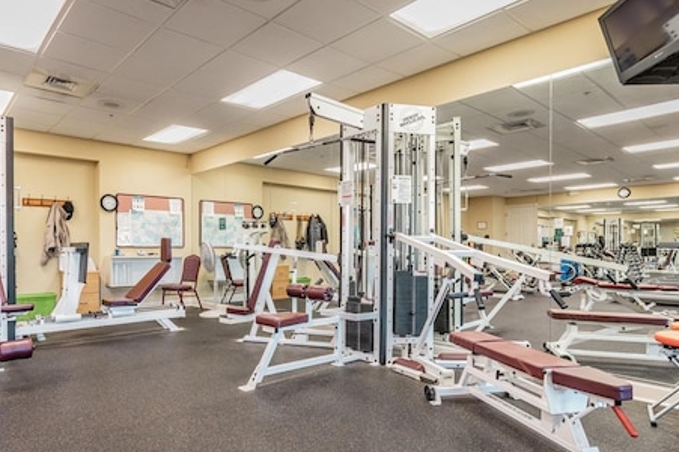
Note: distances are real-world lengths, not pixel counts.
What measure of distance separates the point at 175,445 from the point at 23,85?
15.1 feet

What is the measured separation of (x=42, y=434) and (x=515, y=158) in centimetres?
493

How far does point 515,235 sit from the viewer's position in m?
4.67

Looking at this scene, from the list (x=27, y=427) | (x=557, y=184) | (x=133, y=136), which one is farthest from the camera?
(x=133, y=136)

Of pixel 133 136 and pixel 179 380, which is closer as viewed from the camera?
pixel 179 380

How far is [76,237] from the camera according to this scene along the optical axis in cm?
692

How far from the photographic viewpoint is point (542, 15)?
380 centimetres

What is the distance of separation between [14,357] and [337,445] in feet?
8.84

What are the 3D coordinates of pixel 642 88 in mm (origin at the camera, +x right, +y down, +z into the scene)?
(2328, -1050, 3772)

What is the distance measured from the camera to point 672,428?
2.68 meters

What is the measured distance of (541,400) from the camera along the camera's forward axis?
7.56 ft

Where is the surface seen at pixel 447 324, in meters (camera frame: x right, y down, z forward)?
(1.13, 1.05, 4.68)

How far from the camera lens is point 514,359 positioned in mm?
2407

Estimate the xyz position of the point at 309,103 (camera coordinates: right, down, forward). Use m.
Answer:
(-0.26, -0.99, 3.68)

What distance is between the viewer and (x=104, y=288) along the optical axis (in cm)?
704

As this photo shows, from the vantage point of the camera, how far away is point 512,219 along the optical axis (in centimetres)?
470

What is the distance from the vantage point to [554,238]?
433 cm

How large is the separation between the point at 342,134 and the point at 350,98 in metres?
1.35

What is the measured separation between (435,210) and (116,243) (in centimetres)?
539

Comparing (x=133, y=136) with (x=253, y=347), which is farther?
(x=133, y=136)

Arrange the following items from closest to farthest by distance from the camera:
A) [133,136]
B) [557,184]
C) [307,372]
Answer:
[307,372] → [557,184] → [133,136]

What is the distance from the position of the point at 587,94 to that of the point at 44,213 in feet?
24.2

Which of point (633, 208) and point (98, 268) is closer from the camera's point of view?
point (633, 208)
